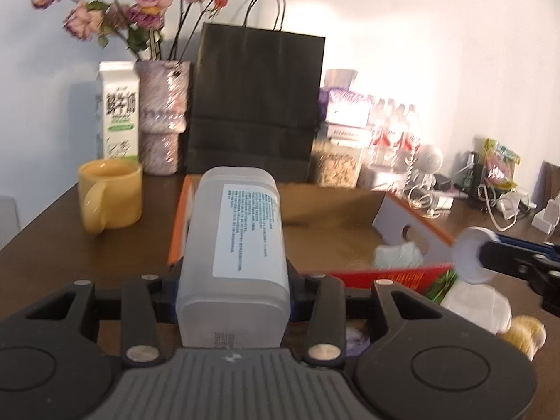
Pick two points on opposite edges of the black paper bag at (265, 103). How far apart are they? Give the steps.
True size: about 25.2 cm
Edge pixels: (192, 97), (318, 109)
Size in pixels = sqrt((318 - 192)^2 + (109 - 97)^2) = 127 px
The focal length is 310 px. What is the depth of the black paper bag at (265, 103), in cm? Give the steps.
Distance = focal length * true size / size in pixels = 310 * 25.2 / 127 = 61.5 cm
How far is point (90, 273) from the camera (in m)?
0.313
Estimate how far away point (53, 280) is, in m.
0.288
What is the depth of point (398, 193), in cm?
63.9
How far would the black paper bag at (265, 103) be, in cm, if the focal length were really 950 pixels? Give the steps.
Distance = focal length * true size / size in pixels = 950 * 25.2 / 127 = 188.5 cm
